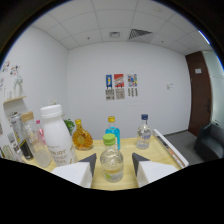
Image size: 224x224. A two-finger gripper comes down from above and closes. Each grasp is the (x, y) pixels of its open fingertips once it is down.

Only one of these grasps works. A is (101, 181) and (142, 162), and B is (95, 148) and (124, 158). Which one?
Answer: B

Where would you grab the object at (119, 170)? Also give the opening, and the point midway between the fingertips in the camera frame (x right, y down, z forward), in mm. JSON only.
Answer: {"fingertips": [[96, 155], [126, 152]], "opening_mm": 46, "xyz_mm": [-1, 64, 122]}

